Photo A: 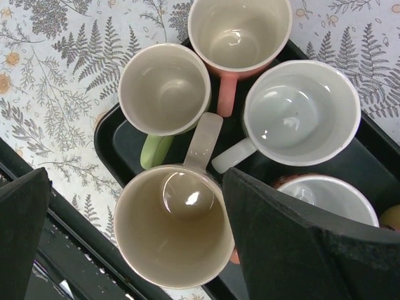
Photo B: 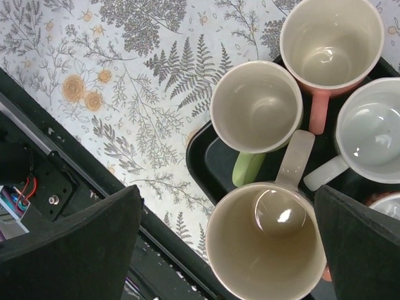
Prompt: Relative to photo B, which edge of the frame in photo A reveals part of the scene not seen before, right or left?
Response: Right

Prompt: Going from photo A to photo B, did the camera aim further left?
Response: Yes

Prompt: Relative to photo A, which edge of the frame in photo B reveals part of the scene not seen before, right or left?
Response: Left

